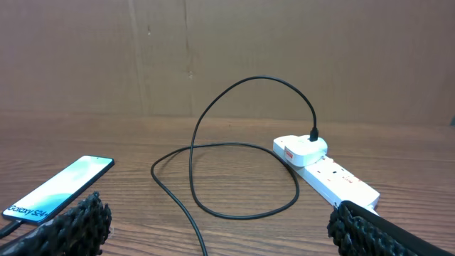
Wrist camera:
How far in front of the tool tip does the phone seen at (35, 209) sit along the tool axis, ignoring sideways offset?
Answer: 180 mm from the fingertips.
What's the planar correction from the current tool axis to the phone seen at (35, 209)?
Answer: Move 279 mm to the left and 178 mm down.
